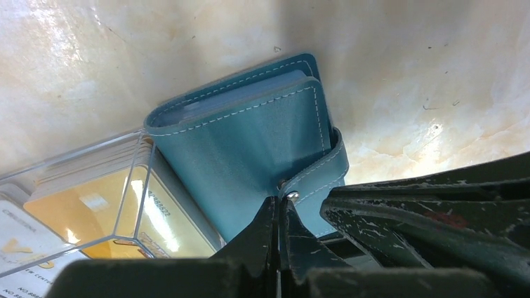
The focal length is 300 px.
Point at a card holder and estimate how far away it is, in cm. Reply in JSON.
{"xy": [253, 149], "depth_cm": 13.0}
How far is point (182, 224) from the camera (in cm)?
14.5
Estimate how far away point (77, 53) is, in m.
0.113
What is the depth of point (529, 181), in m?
0.080
